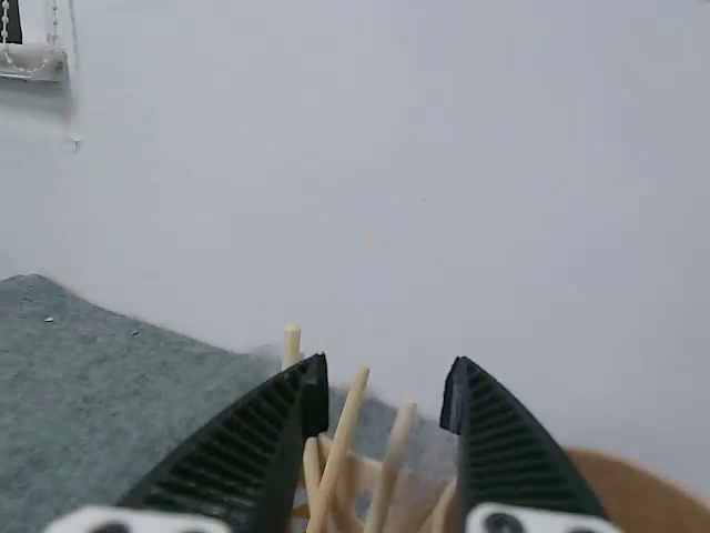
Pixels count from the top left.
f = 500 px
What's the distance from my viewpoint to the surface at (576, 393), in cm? Approximately 37.3 cm.
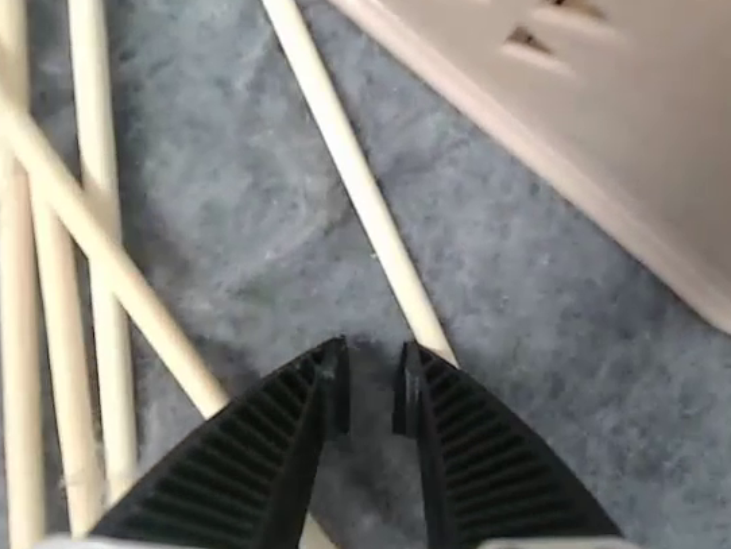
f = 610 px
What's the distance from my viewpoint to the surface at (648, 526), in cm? Approximately 12.9 cm.
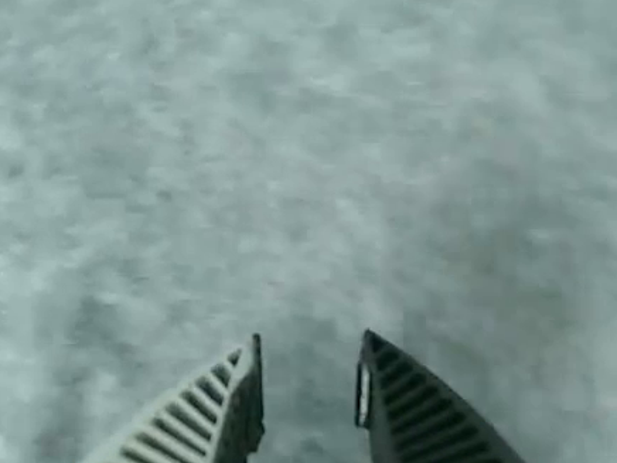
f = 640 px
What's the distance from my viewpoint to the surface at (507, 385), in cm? Approximately 14.3 cm.
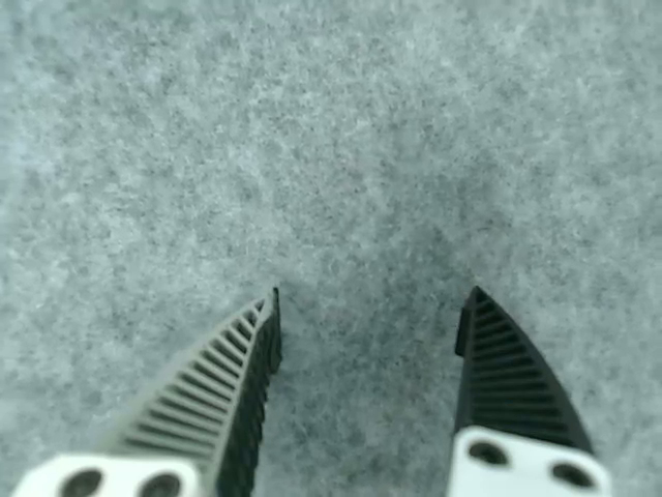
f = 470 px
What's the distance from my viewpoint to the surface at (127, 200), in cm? Approximately 10.6 cm.
